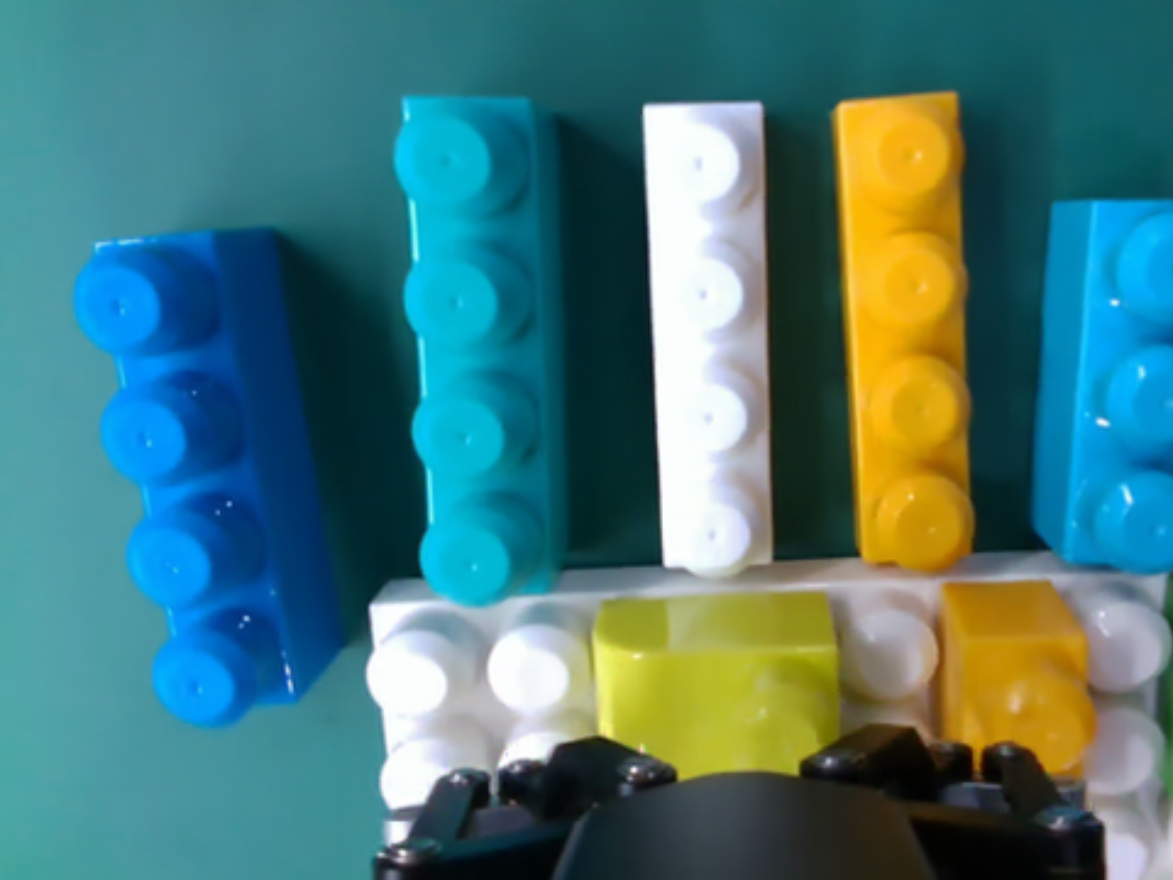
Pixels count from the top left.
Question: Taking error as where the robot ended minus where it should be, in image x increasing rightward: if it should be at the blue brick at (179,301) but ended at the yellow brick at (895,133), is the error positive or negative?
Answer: positive

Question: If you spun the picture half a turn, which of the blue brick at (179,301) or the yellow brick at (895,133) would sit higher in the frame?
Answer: the blue brick

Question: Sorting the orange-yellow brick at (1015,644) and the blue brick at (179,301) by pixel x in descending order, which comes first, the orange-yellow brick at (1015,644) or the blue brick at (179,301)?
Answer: the orange-yellow brick

